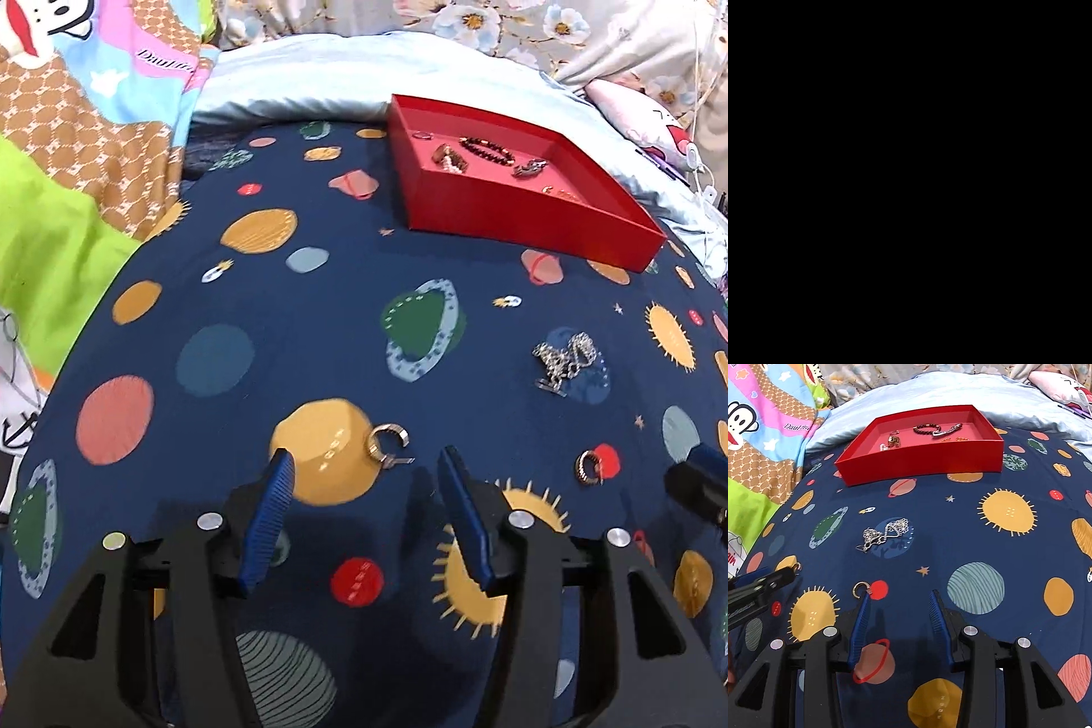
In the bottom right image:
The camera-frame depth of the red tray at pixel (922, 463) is 23 centimetres.
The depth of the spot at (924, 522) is 20 centimetres.
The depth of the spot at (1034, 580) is 13 centimetres.
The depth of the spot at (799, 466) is 43 centimetres.
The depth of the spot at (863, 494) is 26 centimetres.
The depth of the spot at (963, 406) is 32 centimetres.
